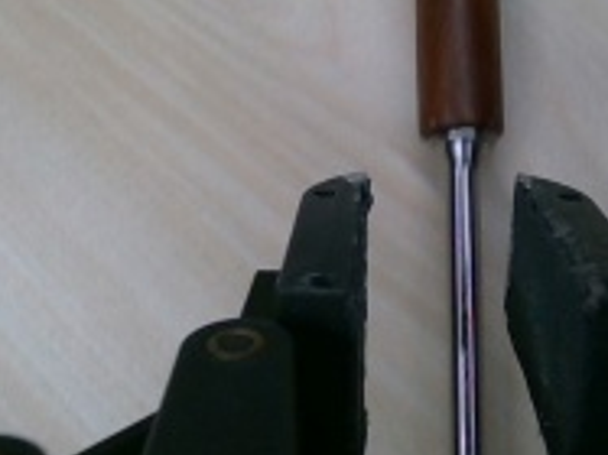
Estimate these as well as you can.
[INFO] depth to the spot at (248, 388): 6.5 cm
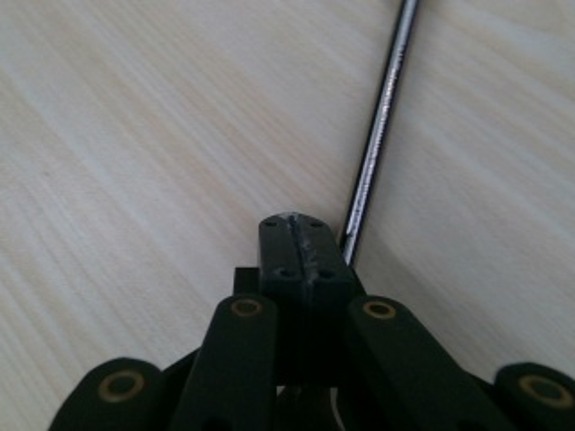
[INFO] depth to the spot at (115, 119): 12.3 cm
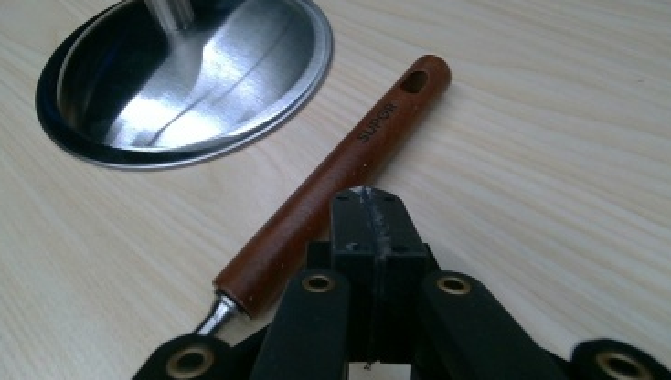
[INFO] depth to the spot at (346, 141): 14.6 cm
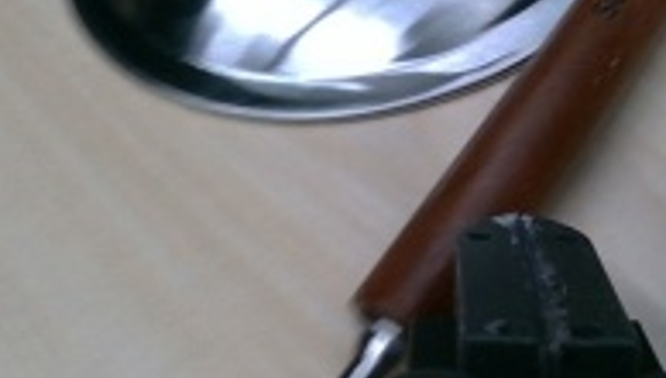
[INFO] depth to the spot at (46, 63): 17.9 cm
